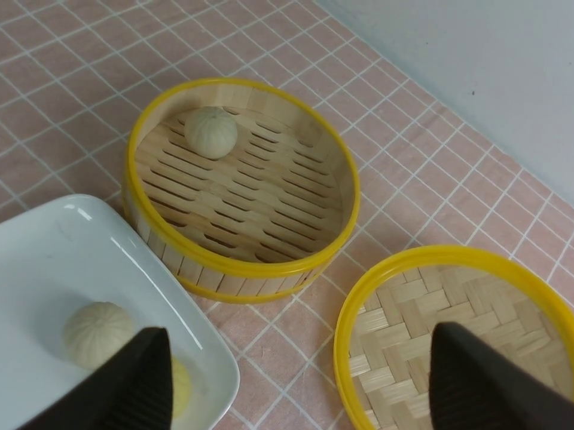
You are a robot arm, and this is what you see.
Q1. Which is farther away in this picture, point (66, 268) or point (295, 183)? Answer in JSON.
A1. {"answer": "point (295, 183)"}

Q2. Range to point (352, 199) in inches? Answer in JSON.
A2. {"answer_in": 21}

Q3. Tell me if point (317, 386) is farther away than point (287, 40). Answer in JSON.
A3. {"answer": false}

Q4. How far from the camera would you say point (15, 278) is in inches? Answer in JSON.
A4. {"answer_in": 18}

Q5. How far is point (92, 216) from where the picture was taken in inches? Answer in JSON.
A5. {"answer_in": 19}

